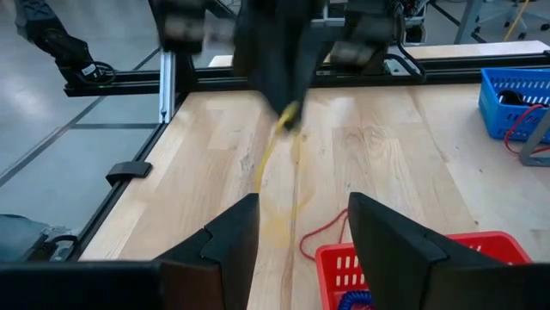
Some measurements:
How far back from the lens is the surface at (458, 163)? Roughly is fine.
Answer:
Roughly 14 in.
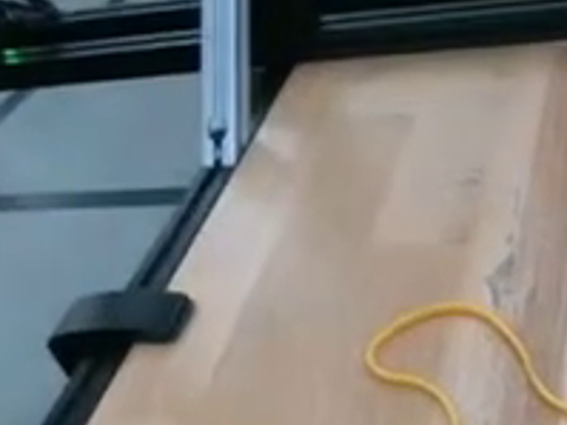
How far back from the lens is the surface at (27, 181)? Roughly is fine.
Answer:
Roughly 96 in.
